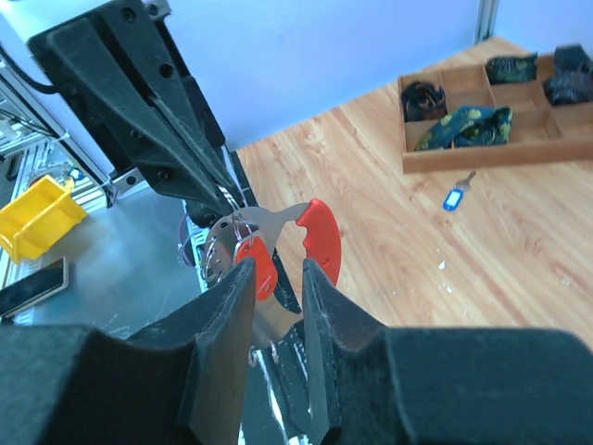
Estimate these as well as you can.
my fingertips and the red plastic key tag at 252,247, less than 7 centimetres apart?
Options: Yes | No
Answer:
Yes
